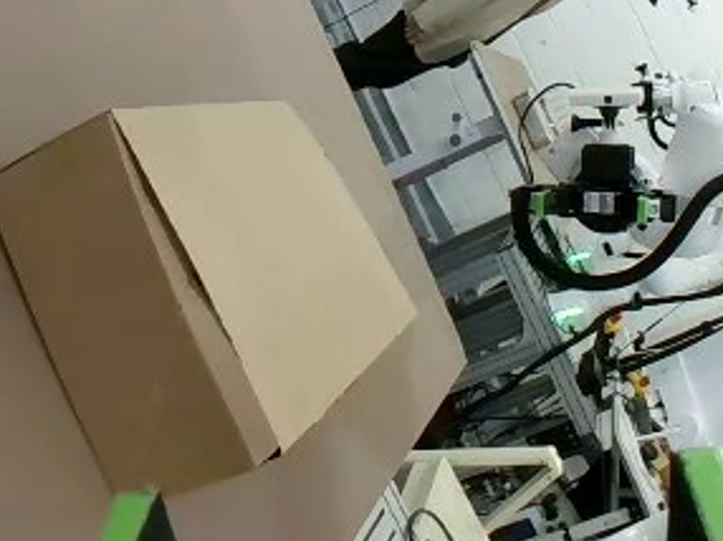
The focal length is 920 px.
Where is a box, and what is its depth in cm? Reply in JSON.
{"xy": [206, 279], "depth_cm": 41.9}
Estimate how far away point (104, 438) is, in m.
0.428
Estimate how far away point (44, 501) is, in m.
0.381
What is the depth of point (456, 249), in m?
2.756
